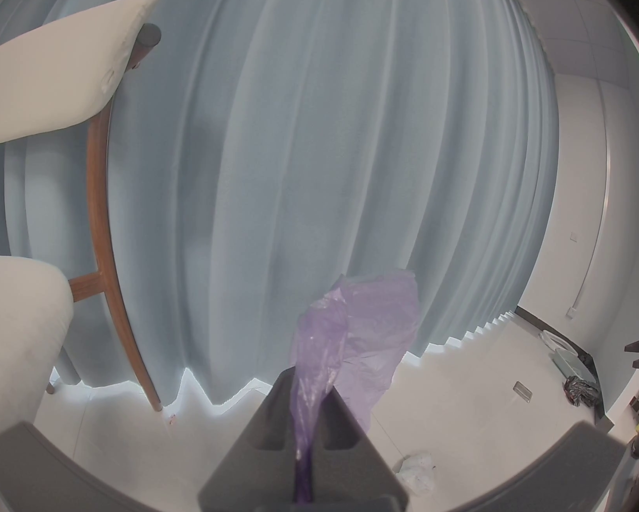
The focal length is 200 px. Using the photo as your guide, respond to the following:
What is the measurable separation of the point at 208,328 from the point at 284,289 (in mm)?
172

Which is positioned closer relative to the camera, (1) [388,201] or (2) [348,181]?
(2) [348,181]

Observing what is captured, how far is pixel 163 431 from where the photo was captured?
0.944 ft

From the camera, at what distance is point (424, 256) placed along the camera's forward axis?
563 millimetres

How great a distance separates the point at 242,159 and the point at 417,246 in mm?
501

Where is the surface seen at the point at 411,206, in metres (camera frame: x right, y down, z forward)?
(0.201, -0.108, 0.421)

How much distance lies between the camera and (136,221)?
0.230m

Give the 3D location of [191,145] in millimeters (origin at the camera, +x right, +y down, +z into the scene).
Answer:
(-207, -187, 273)

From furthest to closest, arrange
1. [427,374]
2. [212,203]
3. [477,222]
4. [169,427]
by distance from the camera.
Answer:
1. [427,374]
2. [477,222]
3. [169,427]
4. [212,203]

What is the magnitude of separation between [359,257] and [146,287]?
449 mm

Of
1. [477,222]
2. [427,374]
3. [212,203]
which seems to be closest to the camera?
[212,203]

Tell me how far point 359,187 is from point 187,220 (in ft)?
0.986

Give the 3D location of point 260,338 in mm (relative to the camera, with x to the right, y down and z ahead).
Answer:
(-146, 210, 474)

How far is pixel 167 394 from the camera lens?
0.335 metres

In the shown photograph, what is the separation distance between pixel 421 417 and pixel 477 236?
2.102 feet

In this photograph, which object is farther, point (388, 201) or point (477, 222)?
point (477, 222)

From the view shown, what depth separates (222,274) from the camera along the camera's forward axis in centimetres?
30.2

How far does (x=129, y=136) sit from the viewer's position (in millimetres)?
176

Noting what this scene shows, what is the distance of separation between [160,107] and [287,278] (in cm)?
38.3

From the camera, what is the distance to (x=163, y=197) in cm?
29.3

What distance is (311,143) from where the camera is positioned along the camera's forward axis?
13.18 inches

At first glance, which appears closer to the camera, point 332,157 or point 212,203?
point 212,203

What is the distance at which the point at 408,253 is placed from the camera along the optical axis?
1.453ft
